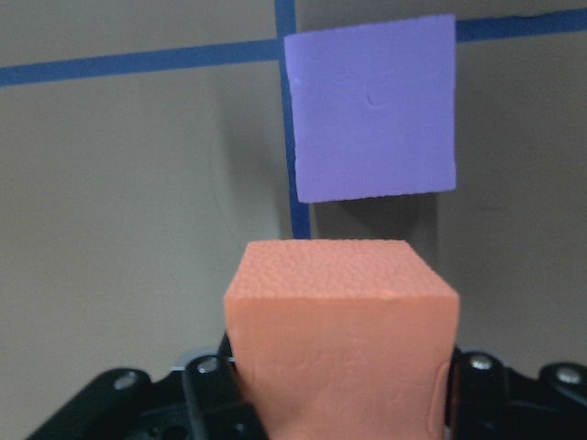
Q1. Depth to the surface at column 37, row 56, please. Use m. Answer in a sentence.
A1. The camera is separated from the surface at column 37, row 56 by 0.221 m.

Q2. I'd like the distance from the camera to the surface at column 72, row 210. Use m. Answer in a sentence.
A2. The camera is separated from the surface at column 72, row 210 by 0.239 m.

Q3. How far does the camera sit from the surface at column 46, row 184? Use m. Answer in a sentence.
A3. The photo places the surface at column 46, row 184 at a depth of 0.237 m.

Q4. I want the one farther from the camera, the surface at column 572, row 28 or the surface at column 60, row 286. Answer in a sentence.
A4. When the surface at column 572, row 28 and the surface at column 60, row 286 are compared by camera distance, the farther is the surface at column 60, row 286.

Q5. How far is the surface at column 509, row 241 from where the picture was taken? Use m. Answer in a sentence.
A5. From the viewpoint of this photo, the surface at column 509, row 241 is 0.220 m away.

Q6. I want to know how far the surface at column 37, row 56 is from the surface at column 60, row 286. Use m. Answer in a sentence.
A6. The distance separating the surface at column 37, row 56 and the surface at column 60, row 286 is roughly 0.128 m.

Q7. Now find how far the surface at column 572, row 28 is from the surface at column 564, row 112. Use m. Answer in a sentence.
A7. A string stretched from the surface at column 564, row 112 to the surface at column 572, row 28 would measure 0.037 m.

Q8. Compute the depth of the surface at column 564, row 112 in camera coordinates. Use m. Answer in a sentence.
A8. The surface at column 564, row 112 has a depth from the camera of 0.203 m.

